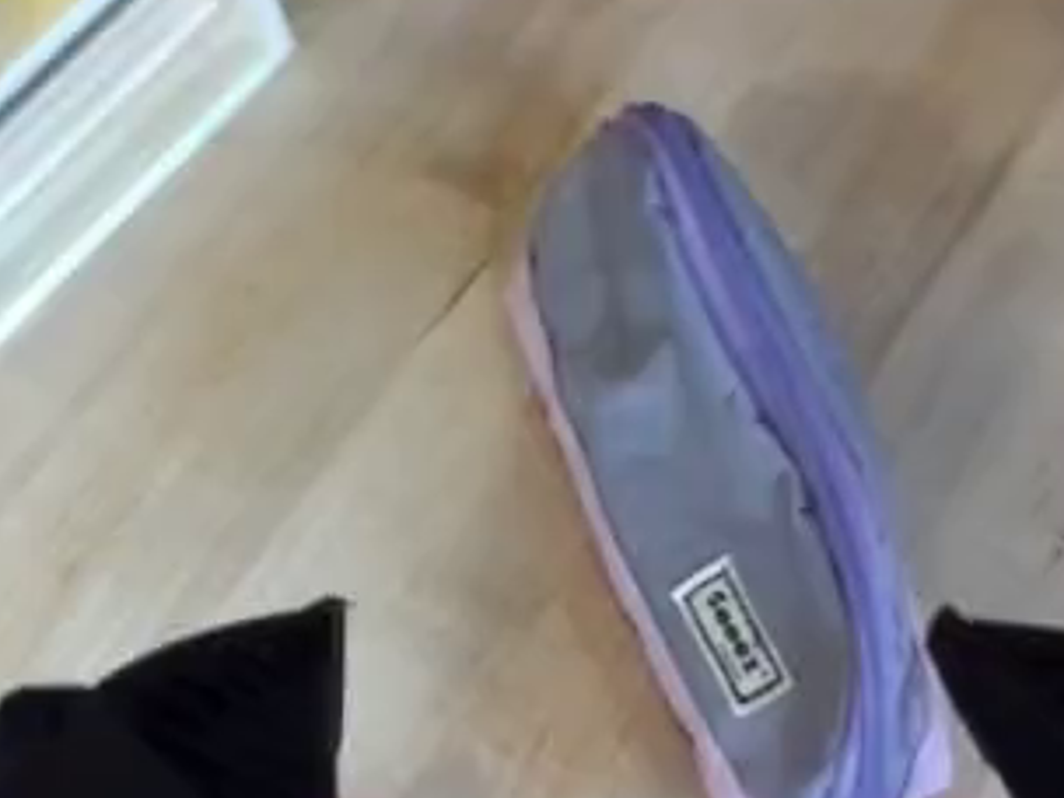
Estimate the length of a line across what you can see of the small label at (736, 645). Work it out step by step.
True span ≈ 4.1 cm
Edge pixels: (698, 572), (766, 703)
Apparent span = √((766 − 698)² + (703 − 572)²) = 148 px
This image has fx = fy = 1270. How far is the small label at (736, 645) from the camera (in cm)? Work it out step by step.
Distance from the camera = focal length × true span / apparent span = 1270 × 4.1 / 148 = 35.2 cm
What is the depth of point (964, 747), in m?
0.37
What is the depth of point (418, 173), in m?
0.47
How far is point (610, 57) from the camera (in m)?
0.47
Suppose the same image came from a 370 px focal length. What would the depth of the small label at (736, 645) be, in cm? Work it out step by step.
Distance from the camera = focal length × true span / apparent span = 370 × 4.1 / 148 = 10.2 cm
